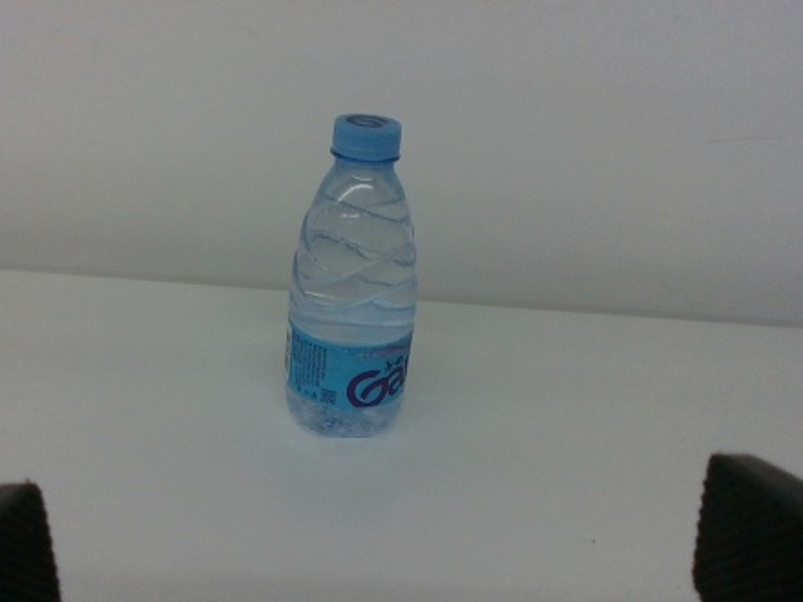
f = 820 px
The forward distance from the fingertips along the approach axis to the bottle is 270 millimeters.
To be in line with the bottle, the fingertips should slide 3 millimeters to the left.
